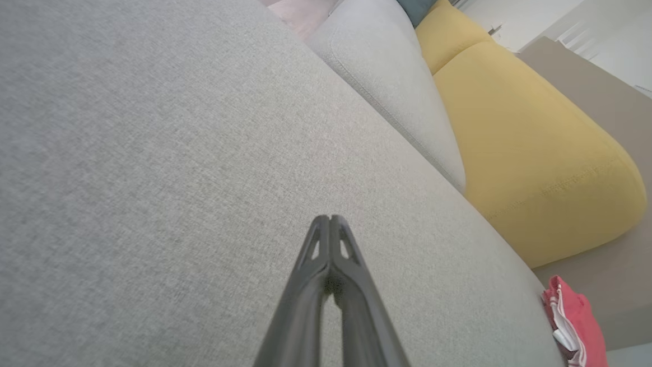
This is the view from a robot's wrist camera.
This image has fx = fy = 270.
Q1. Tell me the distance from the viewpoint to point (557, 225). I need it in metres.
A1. 0.681 meters.

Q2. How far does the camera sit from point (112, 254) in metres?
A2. 0.123 meters.

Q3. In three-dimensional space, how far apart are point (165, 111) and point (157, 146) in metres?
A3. 0.028 meters.

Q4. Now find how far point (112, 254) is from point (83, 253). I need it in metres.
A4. 0.011 meters.

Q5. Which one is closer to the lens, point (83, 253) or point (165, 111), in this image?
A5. Point (83, 253).

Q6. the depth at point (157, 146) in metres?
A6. 0.160 meters.

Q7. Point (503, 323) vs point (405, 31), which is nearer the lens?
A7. Point (503, 323).

